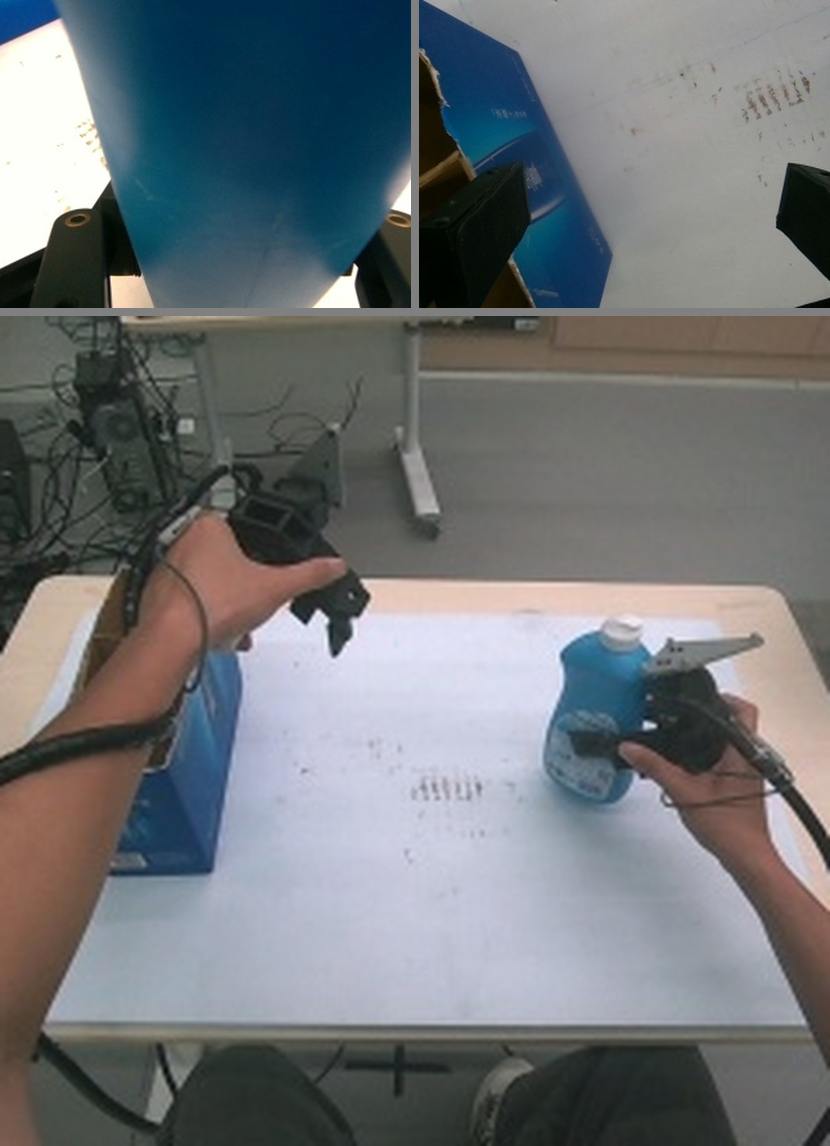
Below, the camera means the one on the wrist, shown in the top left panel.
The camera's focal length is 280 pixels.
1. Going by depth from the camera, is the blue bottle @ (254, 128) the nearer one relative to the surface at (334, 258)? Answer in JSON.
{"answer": true}
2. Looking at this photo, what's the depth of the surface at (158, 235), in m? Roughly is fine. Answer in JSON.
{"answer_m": 0.06}
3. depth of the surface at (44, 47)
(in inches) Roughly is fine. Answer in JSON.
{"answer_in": 13}
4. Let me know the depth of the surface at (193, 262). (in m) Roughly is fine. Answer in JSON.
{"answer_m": 0.06}
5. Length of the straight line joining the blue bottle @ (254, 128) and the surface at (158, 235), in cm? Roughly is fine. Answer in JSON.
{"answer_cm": 3}
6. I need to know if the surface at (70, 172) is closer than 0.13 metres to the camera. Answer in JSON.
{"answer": false}
